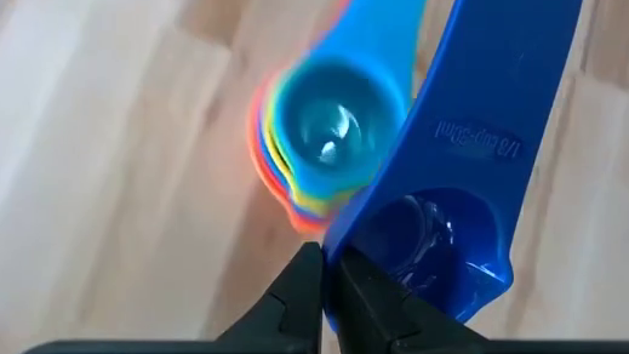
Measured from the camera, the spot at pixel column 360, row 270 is 8.6 centimetres away.
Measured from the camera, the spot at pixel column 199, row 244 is 23.0 centimetres away.
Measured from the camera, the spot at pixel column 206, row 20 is 25.0 centimetres away.
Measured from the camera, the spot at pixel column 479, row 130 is 9.7 centimetres away.
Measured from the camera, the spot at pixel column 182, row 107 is 24.0 centimetres away.
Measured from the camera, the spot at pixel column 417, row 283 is 11.4 centimetres away.
